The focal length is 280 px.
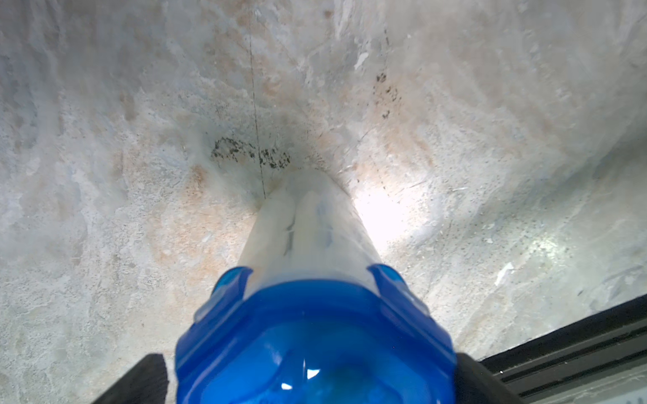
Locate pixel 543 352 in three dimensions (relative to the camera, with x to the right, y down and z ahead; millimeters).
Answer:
(212, 137, 291)

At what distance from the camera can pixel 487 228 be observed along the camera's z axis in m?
0.24

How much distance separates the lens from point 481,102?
0.666ft

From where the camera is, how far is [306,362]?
0.08 meters

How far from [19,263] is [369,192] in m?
0.31

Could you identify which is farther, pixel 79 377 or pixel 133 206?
pixel 79 377

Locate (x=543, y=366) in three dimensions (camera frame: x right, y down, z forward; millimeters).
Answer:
(216, 152, 295)

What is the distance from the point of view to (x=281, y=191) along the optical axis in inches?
8.15

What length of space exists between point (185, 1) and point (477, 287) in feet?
0.99

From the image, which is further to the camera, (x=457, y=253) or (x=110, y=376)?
(x=110, y=376)

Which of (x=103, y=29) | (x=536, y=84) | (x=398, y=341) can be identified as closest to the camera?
(x=398, y=341)

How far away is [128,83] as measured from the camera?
0.606ft

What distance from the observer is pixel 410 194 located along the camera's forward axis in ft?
0.74

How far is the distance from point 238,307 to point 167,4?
0.18 m

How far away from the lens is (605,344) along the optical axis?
29.0cm

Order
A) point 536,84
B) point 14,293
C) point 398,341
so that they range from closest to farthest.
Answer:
point 398,341 → point 536,84 → point 14,293

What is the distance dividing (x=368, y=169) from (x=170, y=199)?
157 mm

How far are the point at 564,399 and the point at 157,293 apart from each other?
42.0 cm

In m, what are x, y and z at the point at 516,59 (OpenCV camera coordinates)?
(0.125, -0.087, 0.194)

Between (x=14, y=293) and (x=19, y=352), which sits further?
(x=19, y=352)

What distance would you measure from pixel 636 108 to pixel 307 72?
0.748 feet

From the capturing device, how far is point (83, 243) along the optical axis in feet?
0.75

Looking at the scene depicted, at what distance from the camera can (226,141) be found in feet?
0.67
